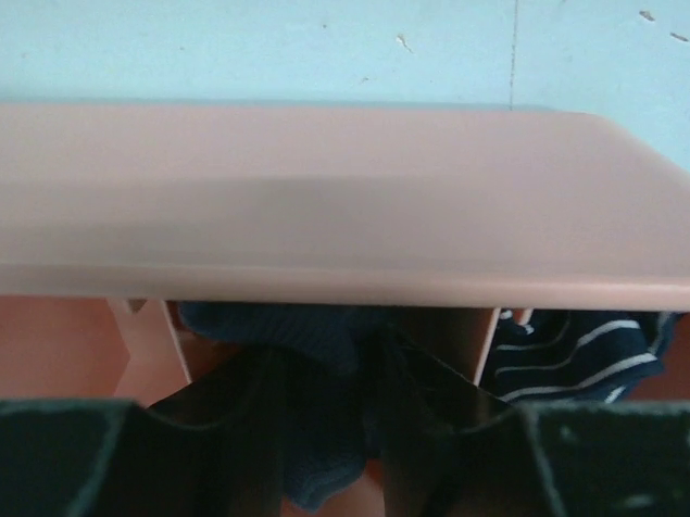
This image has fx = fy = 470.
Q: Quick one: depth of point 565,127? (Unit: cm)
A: 11.5
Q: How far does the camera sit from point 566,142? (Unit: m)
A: 0.105
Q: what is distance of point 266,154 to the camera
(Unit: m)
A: 0.091
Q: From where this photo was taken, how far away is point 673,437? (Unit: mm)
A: 33
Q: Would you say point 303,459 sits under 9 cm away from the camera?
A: no
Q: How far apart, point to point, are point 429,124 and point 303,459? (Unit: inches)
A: 3.7
